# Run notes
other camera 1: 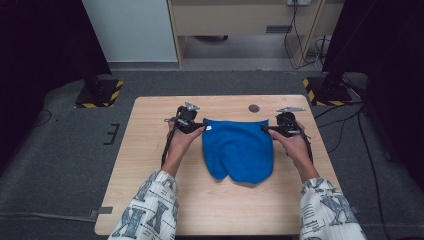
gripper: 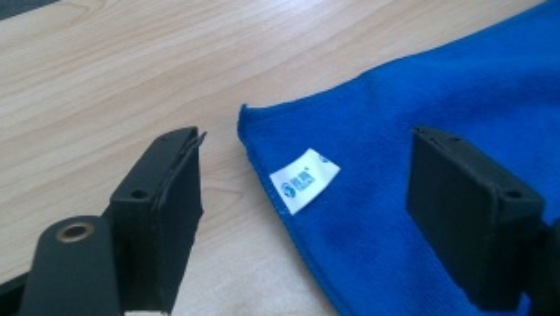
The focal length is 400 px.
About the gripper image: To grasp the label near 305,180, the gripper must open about 0.020 m.
